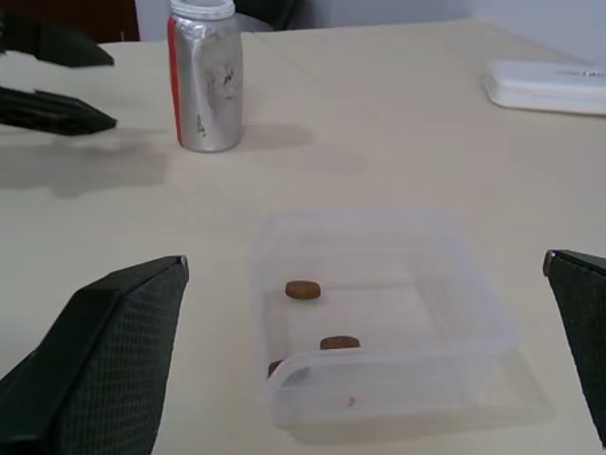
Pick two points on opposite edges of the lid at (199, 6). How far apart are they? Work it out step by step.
Actual span ≈ 4.4 cm
Edge pixels: (170, 6), (233, 6)
Apparent span = 233 - 170 = 63 px
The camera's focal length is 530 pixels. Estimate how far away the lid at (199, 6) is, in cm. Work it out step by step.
Depth = focal length · actual span / apparent span = 530 · 4.4 / 63 = 37.0 cm
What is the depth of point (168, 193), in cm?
37.3
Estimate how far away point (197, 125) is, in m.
0.410
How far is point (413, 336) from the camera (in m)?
0.272
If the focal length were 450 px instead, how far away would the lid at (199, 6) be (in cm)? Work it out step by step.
Depth = focal length · actual span / apparent span = 450 · 4.4 / 63 = 31.4 cm
